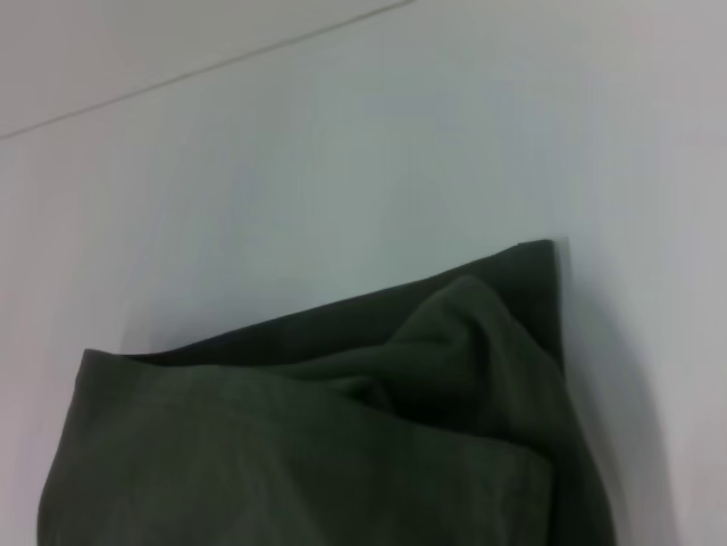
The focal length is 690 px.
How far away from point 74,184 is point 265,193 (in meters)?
0.205

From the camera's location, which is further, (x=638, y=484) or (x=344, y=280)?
(x=344, y=280)

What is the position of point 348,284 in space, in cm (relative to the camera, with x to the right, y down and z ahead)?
(-1.1, 0.4, 32.7)

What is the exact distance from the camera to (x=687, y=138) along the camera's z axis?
0.841 ft

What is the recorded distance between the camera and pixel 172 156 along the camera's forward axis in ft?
1.467

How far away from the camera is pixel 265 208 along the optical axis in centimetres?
37.9

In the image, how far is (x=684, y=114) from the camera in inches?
10.24

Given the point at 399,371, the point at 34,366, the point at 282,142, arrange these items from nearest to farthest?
1. the point at 399,371
2. the point at 282,142
3. the point at 34,366

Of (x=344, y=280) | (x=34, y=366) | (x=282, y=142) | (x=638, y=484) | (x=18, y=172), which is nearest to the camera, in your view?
(x=638, y=484)

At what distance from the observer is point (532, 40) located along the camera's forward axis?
1.020 ft

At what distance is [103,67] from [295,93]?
22.8cm

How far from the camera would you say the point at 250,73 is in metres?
0.426

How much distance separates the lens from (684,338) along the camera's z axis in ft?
0.770

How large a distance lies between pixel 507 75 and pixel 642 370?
0.482 feet

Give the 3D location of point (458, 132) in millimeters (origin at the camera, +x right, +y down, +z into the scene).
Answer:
(40, -66, 318)

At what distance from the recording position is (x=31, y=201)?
1.782 feet

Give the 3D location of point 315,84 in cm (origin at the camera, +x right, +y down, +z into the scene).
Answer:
(-3.1, -10.7, 38.8)

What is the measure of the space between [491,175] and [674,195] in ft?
0.251

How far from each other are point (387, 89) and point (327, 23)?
7.5 centimetres

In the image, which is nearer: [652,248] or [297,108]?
[652,248]

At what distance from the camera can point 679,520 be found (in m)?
0.218

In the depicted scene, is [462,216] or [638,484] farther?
[462,216]

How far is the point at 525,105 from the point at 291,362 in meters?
0.160
